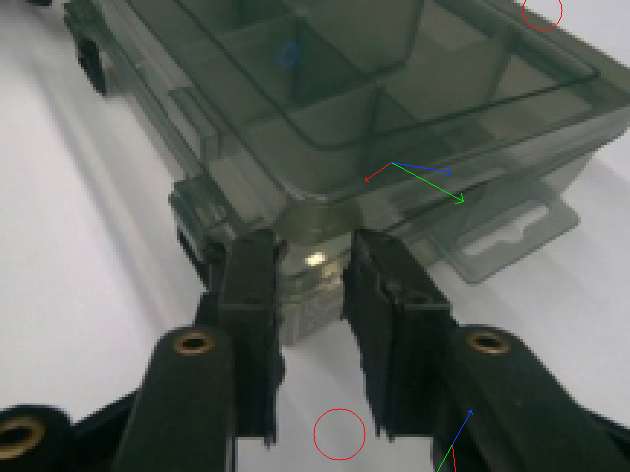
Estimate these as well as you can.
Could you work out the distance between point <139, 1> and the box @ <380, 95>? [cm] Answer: 9.3 cm
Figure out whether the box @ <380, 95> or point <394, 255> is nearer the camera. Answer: point <394, 255>
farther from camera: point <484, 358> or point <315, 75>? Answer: point <315, 75>
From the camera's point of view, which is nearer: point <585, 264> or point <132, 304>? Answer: point <132, 304>
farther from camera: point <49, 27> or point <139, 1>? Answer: point <49, 27>
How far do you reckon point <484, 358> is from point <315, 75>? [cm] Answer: 13.4 cm
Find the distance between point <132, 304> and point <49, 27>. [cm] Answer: 17.7 cm
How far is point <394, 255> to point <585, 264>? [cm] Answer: 11.4 cm
